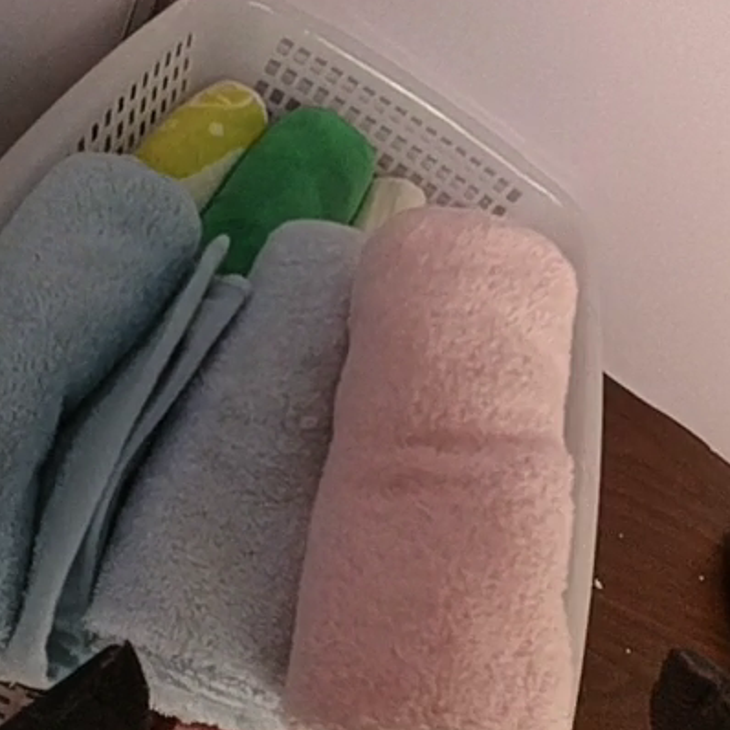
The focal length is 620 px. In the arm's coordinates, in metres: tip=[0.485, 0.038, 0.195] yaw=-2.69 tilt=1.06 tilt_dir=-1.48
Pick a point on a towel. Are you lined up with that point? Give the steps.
Towel: pixel (433, 646)
Going straight down, the gripper lands at: (326, 691)
Gap right in the image ≈ 0.017 m
Gap up in the image ≈ 0.010 m
Image right, in the arm's axes = (cos(yaw), sin(yaw)) = (cos(-2.69), sin(-2.69)) = (-0.900, -0.436)
Image up, in the arm's axes = (-sin(yaw), cos(yaw)) = (0.436, -0.900)
Move = gap right × image right + gap up × image up = 0.017 × (-0.900, -0.436) + 0.010 × (0.436, -0.900) = (-0.011, -0.016) m
Target = tip + move = (0.485, 0.038) + (-0.011, -0.016) = (0.474, 0.022) m
Length of the move = √((-0.011)² + (-0.016)²) = 0.019 m
Lined up (within 0.02 m)? 0.019 < 0.02, so yes
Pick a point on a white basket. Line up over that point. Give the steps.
White basket: pixel (228, 32)
Going straight down, the gripper lands at: (326, 691)
Gap right in the image ≈ -0.052 m
Gap up in the image ≈ 0.290 m
Image right, in the arm's axes = (cos(yaw), sin(yaw)) = (cos(-2.69), sin(-2.69)) = (-0.900, -0.436)
Image up, in the arm's axes = (-sin(yaw), cos(yaw)) = (0.436, -0.900)
Move = gap right × image right + gap up × image up = -0.052 × (-0.900, -0.436) + 0.290 × (0.436, -0.900) = (0.173, -0.238) m
Target = tip + move = (0.485, 0.038) + (0.173, -0.238) = (0.658, -0.200) m
Length of the move = √(0.173² + (-0.238)²) = 0.294 m
Lined up already (within 0.02 m)? 0.294 ≥ 0.02, so no
